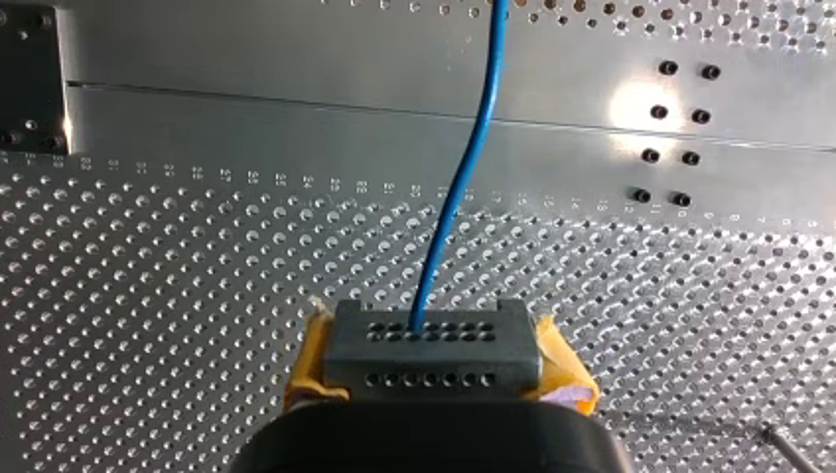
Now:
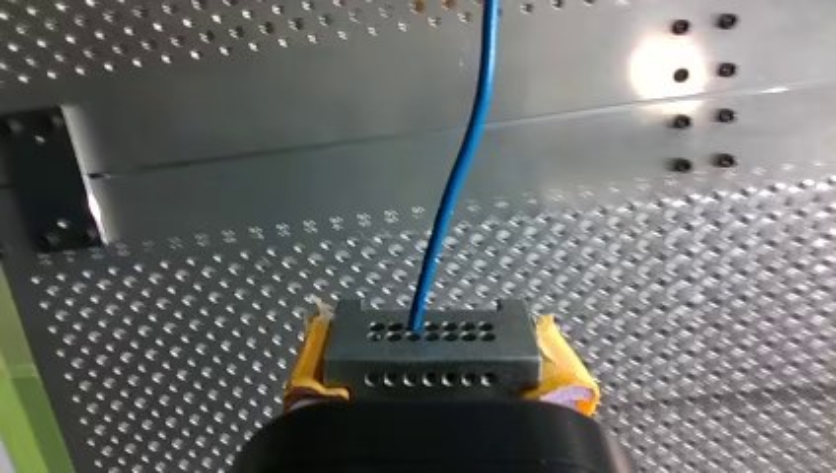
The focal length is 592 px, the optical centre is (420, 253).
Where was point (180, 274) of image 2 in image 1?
[139, 200]
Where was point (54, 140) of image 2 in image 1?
[39, 39]
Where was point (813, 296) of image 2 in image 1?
[731, 339]
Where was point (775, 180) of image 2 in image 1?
[722, 227]
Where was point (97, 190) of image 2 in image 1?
[73, 99]
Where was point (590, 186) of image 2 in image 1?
[554, 197]
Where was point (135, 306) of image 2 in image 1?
[86, 222]
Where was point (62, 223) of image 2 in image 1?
[29, 124]
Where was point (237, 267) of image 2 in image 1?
[198, 204]
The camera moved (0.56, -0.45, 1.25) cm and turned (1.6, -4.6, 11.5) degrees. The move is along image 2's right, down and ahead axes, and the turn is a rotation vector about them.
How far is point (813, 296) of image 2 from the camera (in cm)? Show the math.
In image 1: (731, 339)
Lens distortion: small
Corrected for the turn = (731, 339) rotated by (-1.6, 4.6, -11.5) degrees = (809, 288)
Disparity in y = 288 - 296 = -8 px, too small to triangulate
Depth ≈ 44.2 cm
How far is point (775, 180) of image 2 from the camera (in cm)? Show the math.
In image 1: (722, 227)
Lens distortion: small
Corrected for the turn = (722, 227) rotated by (-1.6, 4.6, -11.5) degrees = (773, 176)
Disparity in y = 176 - 180 = -4 px, too small to triangulate
Depth ≈ 41.8 cm
